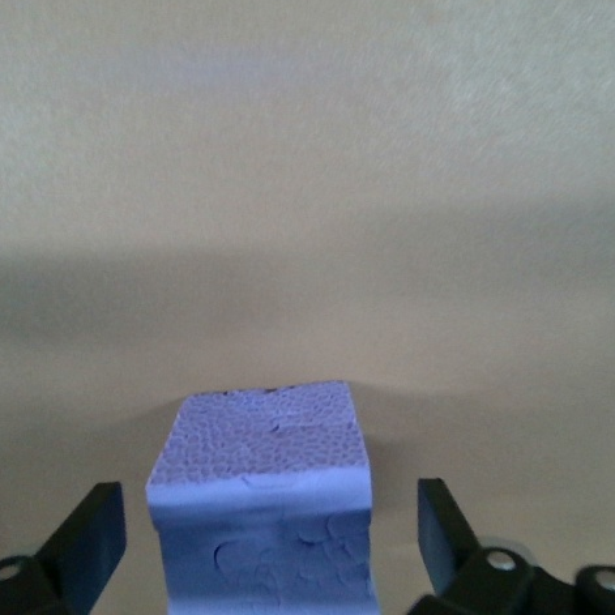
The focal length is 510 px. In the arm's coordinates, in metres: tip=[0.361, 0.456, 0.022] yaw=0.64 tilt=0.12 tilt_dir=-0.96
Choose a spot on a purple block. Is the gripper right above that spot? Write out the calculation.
Purple block: at (265, 490)
Where the gripper would land: (272, 487)
Error right in the picture ≈ 0.001 m
Error up in the picture ≈ 0.023 m
Picture right, in the arm's axes = (cos(yaw), sin(yaw)) = (cos(0.64), sin(0.64)) = (0.802, 0.597)
Picture up, in the arm's axes = (-sin(yaw), cos(yaw)) = (-0.597, 0.802)
Move = error right × picture right + error up × picture up = 0.001 × (0.802, 0.597) + 0.023 × (-0.597, 0.802) = (-0.013, 0.019) m
New position = tip + move = (0.361, 0.456) + (-0.013, 0.019) = (0.348, 0.475) m
Length of the move = √((-0.013)² + 0.019²) = 0.023 m
Lined up (within 0.02 m)? 0.023 ≥ 0.02, so no
